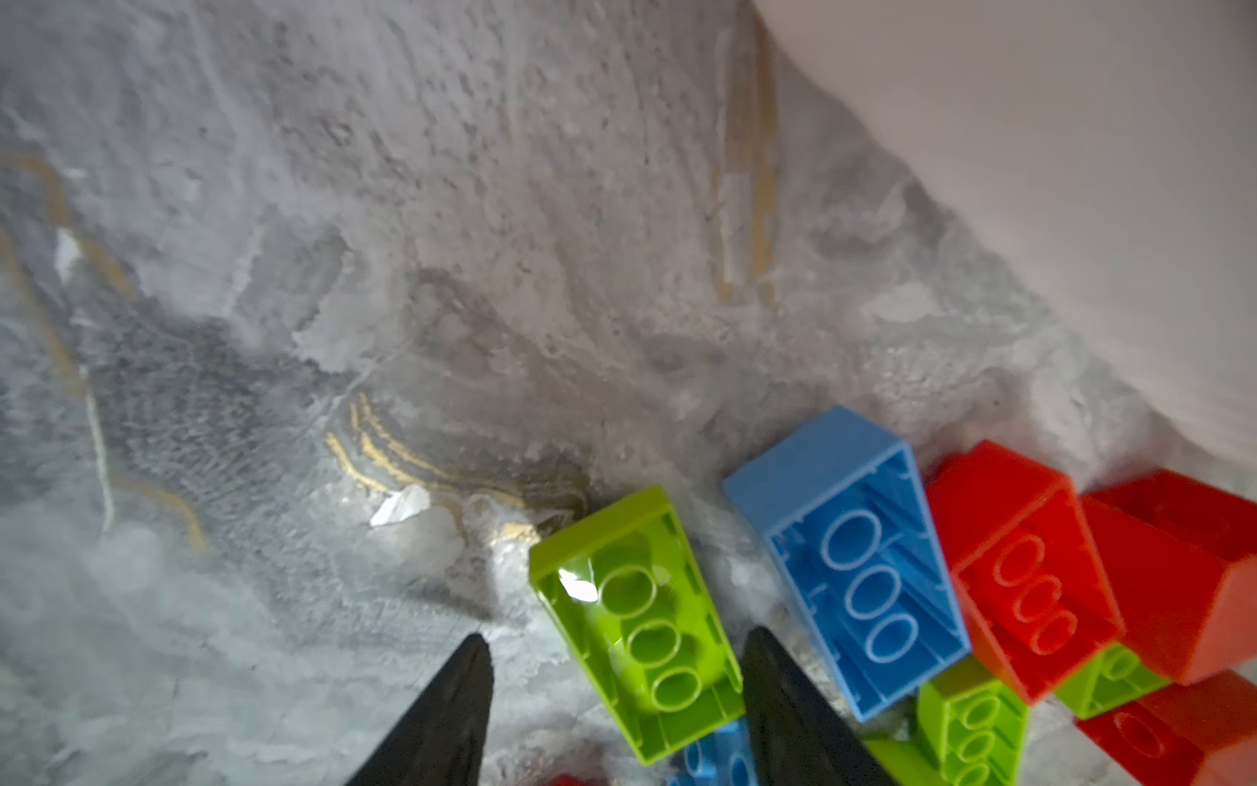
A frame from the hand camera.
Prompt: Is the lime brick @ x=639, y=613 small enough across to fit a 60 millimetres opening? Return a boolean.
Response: True

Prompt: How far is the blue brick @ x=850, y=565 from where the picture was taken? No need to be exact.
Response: 91 millimetres

